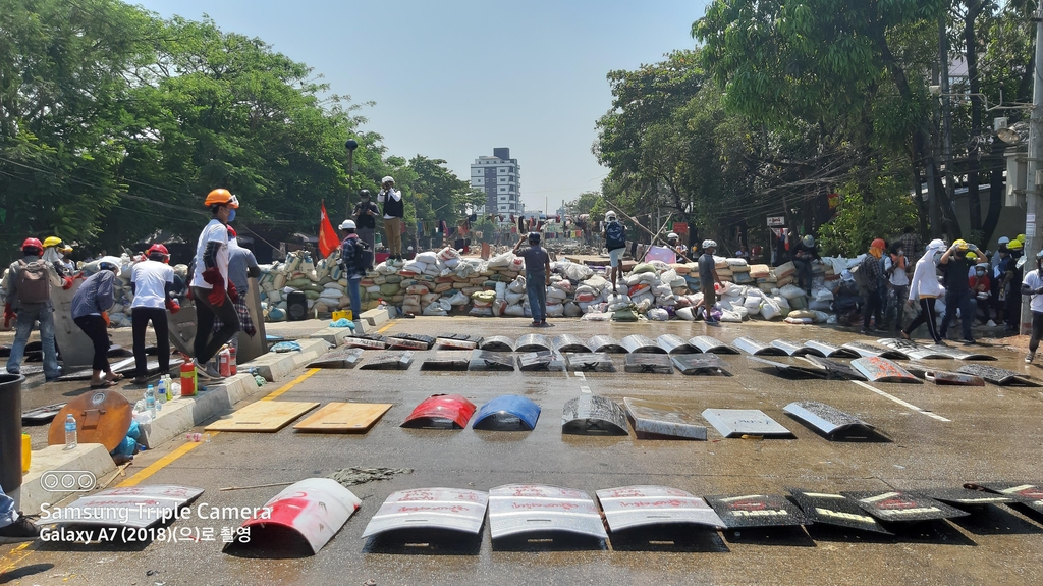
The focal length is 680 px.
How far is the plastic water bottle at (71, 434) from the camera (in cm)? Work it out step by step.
Endpoints: (70, 413), (71, 449)
Physical size ≈ 24.1 cm
Apparent size = sqrt((71 - 70)^2 + (449 - 413)^2) = 36 px
Distance = focal length * physical size / apparent size = 680 * 24.1 / 36 = 455.2 cm
